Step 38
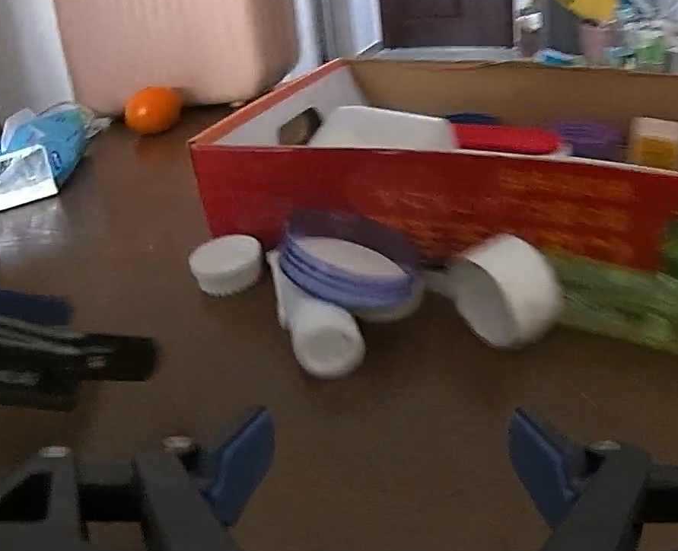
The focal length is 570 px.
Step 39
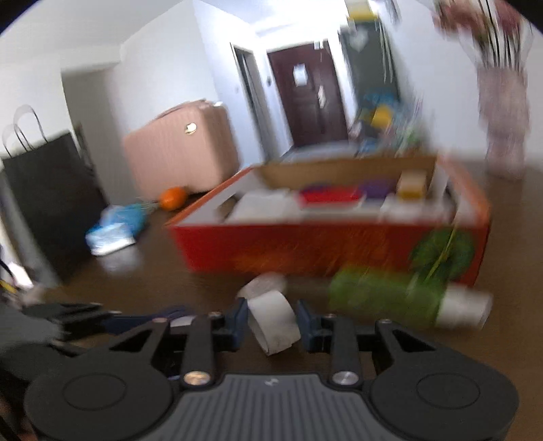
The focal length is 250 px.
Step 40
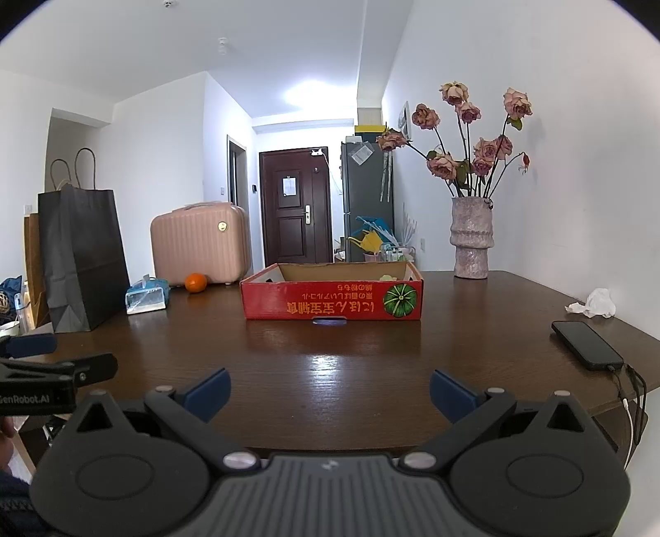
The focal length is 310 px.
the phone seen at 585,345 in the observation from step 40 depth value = 329 mm
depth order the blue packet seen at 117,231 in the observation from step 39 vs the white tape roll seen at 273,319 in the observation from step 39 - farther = The blue packet
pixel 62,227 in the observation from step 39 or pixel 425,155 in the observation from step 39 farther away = Pixel 62,227 in the observation from step 39
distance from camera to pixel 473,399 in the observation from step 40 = 89 mm
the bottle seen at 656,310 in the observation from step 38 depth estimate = 212 mm
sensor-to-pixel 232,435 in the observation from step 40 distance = 251 mm
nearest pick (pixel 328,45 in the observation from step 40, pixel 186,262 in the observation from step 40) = Pixel 186,262 in the observation from step 40
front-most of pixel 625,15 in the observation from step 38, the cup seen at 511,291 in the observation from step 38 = The cup seen at 511,291 in the observation from step 38
